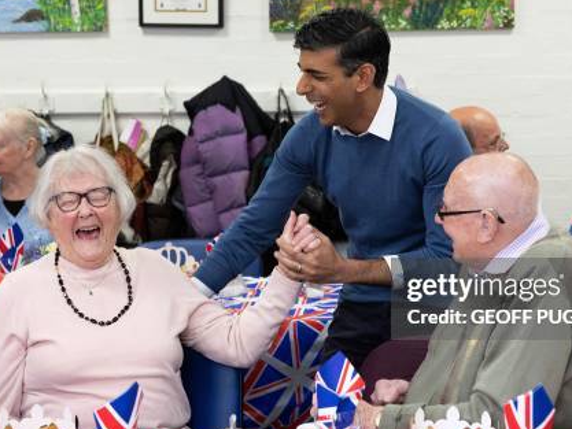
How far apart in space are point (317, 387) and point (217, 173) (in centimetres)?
342

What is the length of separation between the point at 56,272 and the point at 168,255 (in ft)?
5.29

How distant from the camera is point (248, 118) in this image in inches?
226

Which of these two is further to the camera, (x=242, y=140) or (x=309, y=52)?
(x=242, y=140)

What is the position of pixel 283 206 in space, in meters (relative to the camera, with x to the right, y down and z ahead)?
(-0.01, -0.03, 3.56)

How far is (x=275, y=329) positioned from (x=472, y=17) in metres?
3.30

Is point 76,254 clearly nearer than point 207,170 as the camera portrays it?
Yes

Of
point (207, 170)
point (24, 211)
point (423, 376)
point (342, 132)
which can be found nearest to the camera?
point (423, 376)

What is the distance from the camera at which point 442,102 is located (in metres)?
5.90

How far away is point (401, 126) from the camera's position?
3288 mm

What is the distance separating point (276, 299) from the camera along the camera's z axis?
2893 mm

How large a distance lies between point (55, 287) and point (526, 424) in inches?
51.3

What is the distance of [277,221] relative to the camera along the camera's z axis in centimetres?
356

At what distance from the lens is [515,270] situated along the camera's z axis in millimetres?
2505

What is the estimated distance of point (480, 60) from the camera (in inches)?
230

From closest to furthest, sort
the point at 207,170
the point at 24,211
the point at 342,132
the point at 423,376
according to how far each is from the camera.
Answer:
the point at 423,376
the point at 342,132
the point at 24,211
the point at 207,170

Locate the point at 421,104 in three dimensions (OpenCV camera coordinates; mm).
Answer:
(393, -318, 3327)

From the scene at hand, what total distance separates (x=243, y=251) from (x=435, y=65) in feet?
8.75

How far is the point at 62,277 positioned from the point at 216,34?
10.7 feet

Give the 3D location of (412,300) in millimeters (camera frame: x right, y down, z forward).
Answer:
(361, 247, 3290)

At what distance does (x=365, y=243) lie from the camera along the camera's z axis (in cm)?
340

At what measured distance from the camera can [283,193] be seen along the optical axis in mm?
3544
